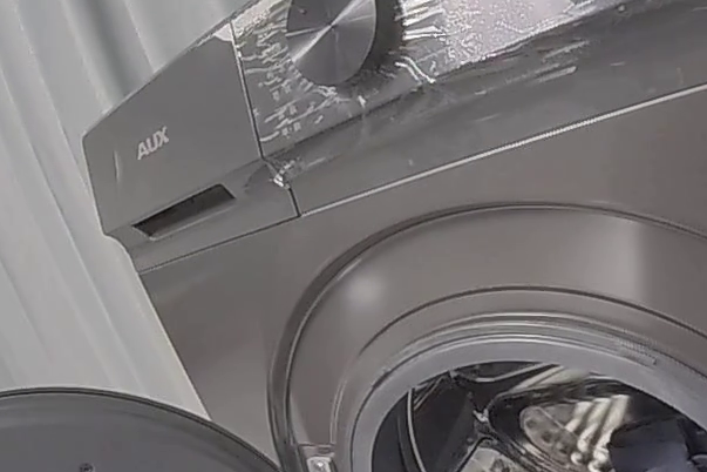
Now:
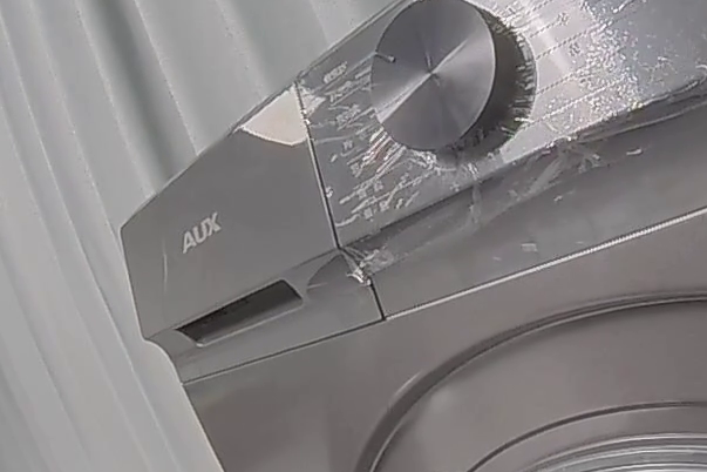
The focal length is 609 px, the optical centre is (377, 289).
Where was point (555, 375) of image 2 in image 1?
[431, 263]
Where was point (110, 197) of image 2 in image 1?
[63, 101]
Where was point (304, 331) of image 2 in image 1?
[236, 226]
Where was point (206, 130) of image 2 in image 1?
[158, 38]
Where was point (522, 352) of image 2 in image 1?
[406, 245]
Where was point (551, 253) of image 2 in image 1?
[424, 166]
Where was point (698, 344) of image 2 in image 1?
[536, 242]
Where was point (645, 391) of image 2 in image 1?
[499, 278]
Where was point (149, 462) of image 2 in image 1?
[105, 359]
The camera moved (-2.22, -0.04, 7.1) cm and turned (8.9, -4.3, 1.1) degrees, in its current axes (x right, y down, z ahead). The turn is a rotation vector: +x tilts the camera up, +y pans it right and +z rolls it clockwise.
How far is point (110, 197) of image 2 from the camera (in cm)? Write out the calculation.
Same point in image 1: (63, 101)
Lens distortion: too large to triangulate
Estimated depth ≈ 124.2 cm
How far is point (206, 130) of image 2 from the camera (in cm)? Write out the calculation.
Same point in image 1: (158, 38)
Lens distortion: too large to triangulate
Estimated depth ≈ 104.9 cm
